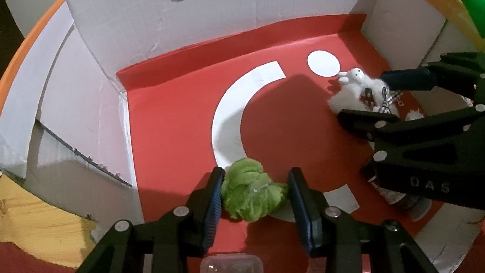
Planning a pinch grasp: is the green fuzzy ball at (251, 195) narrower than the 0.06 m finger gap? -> Yep
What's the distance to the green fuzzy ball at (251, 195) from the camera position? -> ~0.10 m
